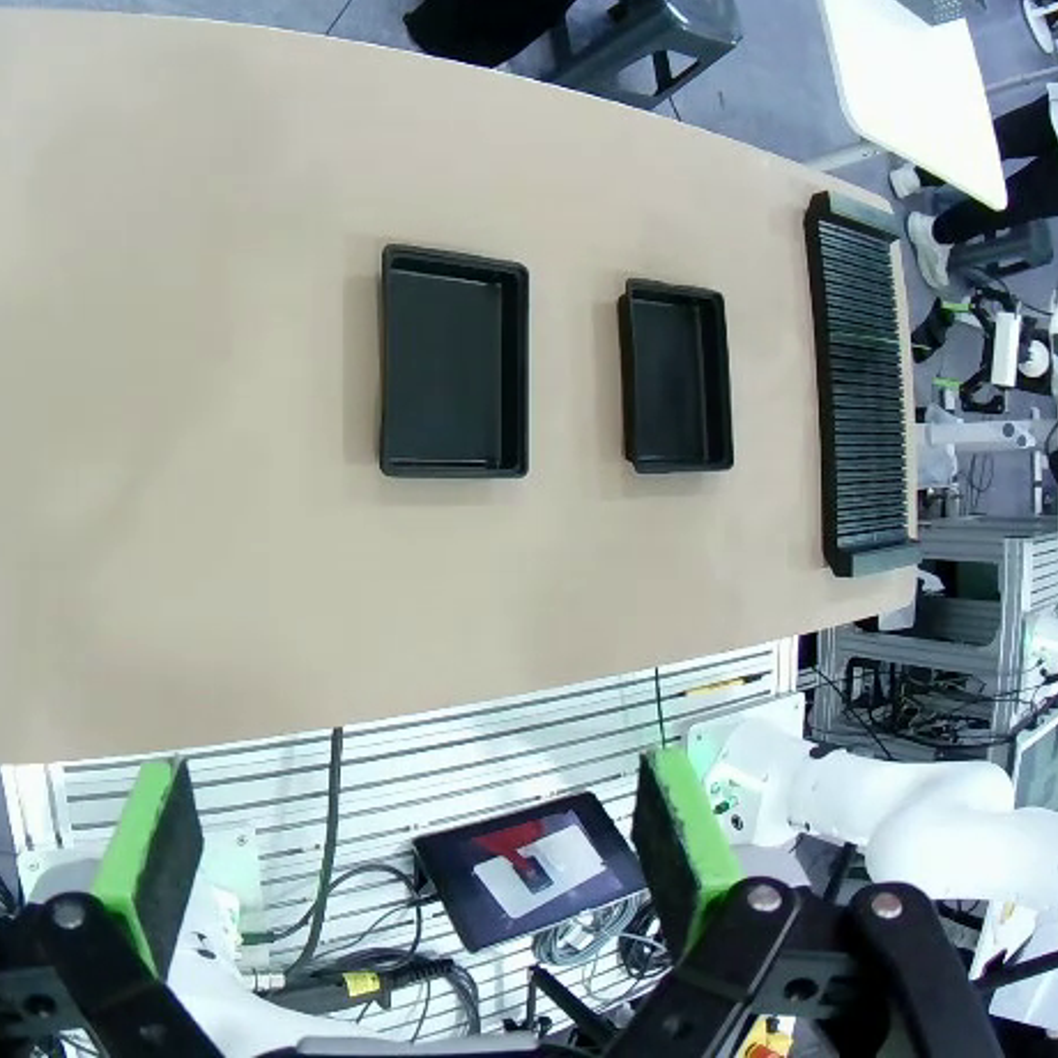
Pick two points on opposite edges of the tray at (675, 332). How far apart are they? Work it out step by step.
Real size ≈ 18.9 cm
Opposite edges: (672, 286), (679, 470)
Apparent size = √((679 − 672)² + (470 − 286)²) = 184 px
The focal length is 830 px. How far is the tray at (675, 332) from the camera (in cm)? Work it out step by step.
Distance from the camera = focal length × real size ÷ apparent size = 830 × 18.9 ÷ 184 = 85.3 cm
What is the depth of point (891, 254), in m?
0.997
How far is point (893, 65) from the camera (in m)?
1.066
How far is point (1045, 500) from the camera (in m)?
3.120
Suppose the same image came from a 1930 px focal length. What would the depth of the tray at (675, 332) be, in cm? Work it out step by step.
Distance from the camera = focal length × real size ÷ apparent size = 1930 × 18.9 ÷ 184 = 198.2 cm
